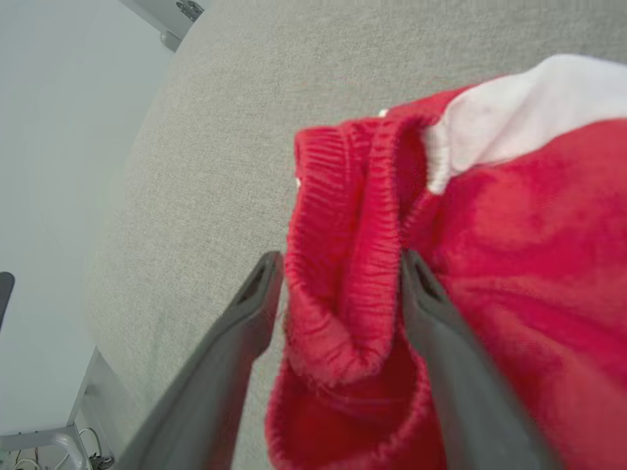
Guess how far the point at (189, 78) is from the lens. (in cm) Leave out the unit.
38.3

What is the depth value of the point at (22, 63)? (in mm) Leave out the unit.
758

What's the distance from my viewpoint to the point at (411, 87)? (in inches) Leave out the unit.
7.0

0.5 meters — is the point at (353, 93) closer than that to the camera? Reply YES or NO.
YES

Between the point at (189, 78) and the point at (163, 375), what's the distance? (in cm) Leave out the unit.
32.5

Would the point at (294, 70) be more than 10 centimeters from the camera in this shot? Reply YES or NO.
YES

